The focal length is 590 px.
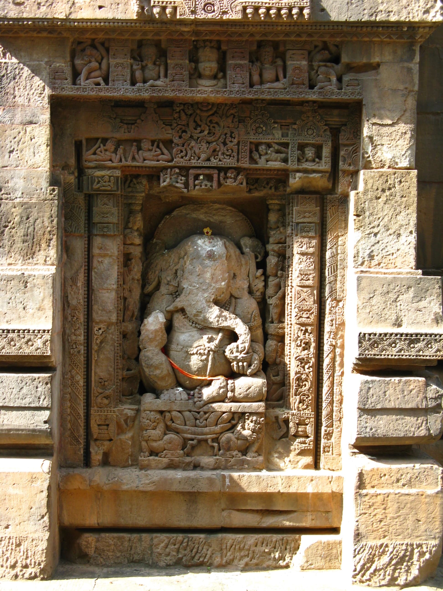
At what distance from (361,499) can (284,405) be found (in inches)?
41.2

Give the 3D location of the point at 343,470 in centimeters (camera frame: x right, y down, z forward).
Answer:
(105, 149, 504)

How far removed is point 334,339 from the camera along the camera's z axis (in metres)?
5.08

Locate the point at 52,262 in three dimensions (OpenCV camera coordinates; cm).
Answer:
(-135, -26, 469)

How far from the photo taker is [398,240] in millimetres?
4754

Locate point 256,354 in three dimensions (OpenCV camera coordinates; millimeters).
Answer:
(310, 522, 5227)

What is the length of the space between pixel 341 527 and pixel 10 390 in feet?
9.83

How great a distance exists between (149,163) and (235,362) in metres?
1.85

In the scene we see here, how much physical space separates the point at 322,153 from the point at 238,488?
2.90 m

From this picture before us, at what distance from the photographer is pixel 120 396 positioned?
5.18 metres

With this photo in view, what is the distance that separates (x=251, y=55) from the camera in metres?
4.82

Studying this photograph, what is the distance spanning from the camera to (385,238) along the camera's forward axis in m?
4.76

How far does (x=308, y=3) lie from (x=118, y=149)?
186 cm

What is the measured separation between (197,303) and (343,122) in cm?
197

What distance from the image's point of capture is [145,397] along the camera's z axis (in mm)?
5094

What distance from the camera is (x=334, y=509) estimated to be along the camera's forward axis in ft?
16.7

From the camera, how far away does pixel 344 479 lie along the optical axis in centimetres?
501

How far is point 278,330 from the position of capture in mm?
5332
